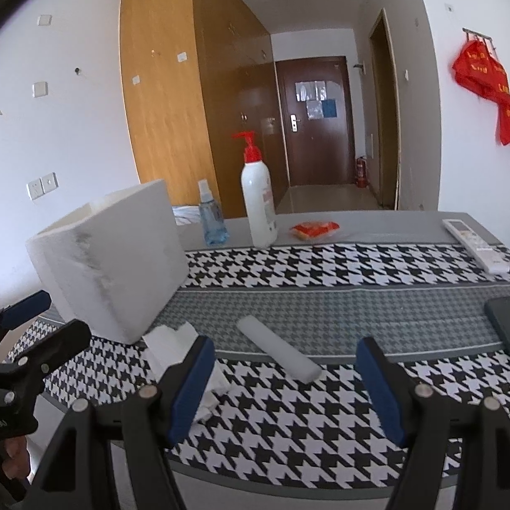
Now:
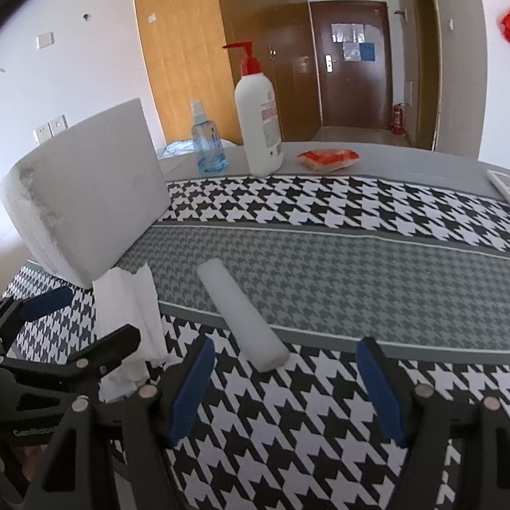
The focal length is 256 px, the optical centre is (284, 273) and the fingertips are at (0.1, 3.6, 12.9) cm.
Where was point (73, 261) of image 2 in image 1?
[121, 319]
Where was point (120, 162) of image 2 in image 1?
[152, 235]
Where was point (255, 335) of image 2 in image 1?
[296, 363]
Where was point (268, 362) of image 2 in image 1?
[308, 377]
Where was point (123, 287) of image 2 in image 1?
[177, 341]
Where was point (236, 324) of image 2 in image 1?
[280, 358]
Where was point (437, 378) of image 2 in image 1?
[418, 370]
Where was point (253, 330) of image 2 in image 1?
[294, 358]
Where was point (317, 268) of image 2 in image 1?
[325, 315]
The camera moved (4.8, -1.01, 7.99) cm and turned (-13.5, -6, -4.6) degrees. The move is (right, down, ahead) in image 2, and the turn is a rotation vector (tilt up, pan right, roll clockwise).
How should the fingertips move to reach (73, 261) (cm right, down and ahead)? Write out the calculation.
Same point in image 1: (121, 319)
Lens distortion: too large to triangulate
Depth ~ 18.8 cm
Right of the camera ~ -20.9 cm
Down from the camera ~ -1.2 cm
From the fingertips = (right, down, depth) - fingertips = (-20.9, -1.2, 18.8) - (0.1, 3.6, 12.9) = (-21.0, -4.8, 5.9) cm
Is that point where the fingertips would close? no
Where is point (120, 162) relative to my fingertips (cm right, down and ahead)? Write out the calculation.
Same point in image 1: (152, 235)
Lens distortion: too large to triangulate
Depth ~ 21.9 cm
Right of the camera ~ -18.3 cm
Down from the camera ~ -12.3 cm
From the fingertips = (right, down, depth) - fingertips = (-18.3, -12.3, 21.9) - (0.1, 3.6, 12.9) = (-18.4, -15.9, 9.0) cm
Is that point where the fingertips would close? no
